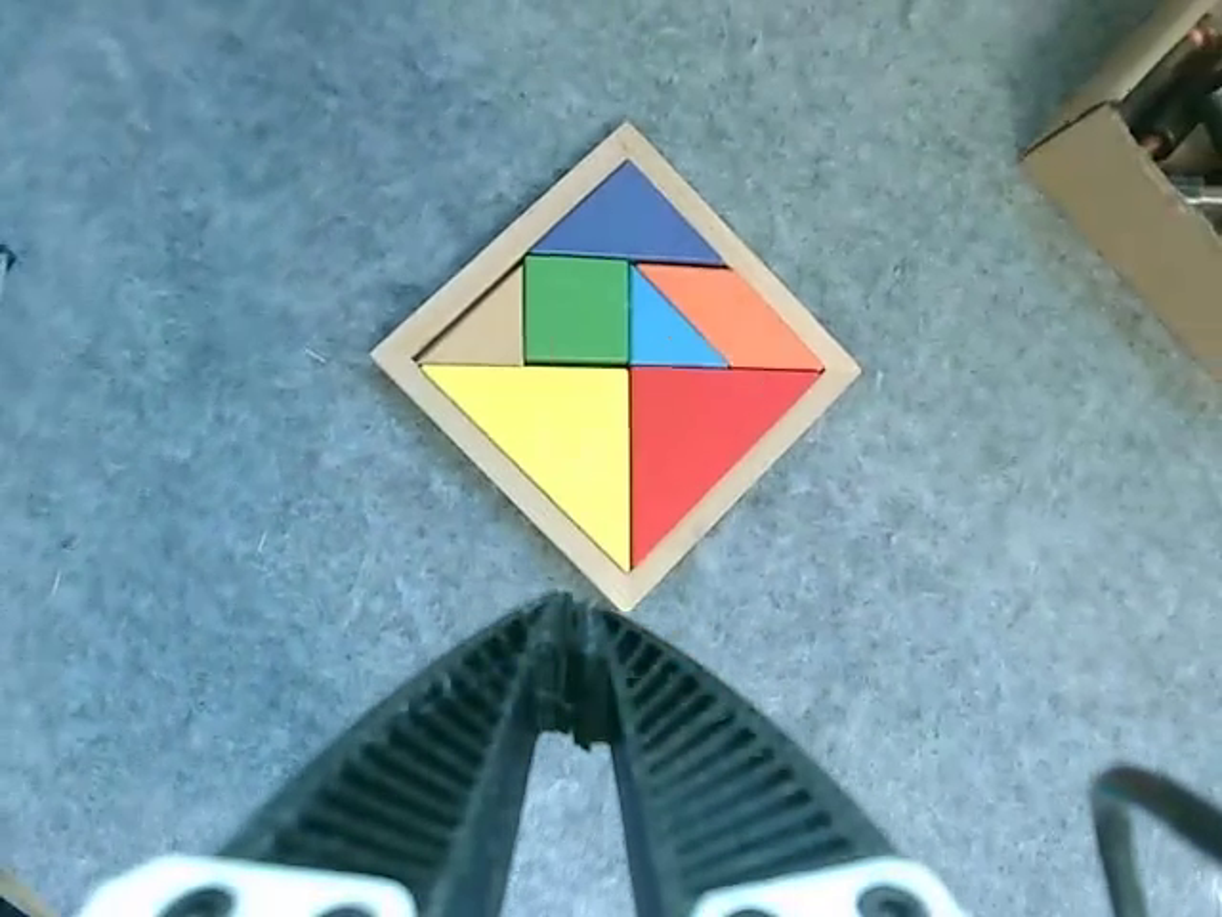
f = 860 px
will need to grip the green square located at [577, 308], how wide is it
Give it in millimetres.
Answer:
35
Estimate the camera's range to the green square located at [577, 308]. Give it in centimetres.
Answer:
29.1
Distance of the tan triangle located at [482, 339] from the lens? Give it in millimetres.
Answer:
290
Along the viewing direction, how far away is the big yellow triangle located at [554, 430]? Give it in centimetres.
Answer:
28.7
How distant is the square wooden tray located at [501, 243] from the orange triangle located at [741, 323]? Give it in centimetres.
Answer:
8.7
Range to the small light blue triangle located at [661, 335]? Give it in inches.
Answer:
11.6
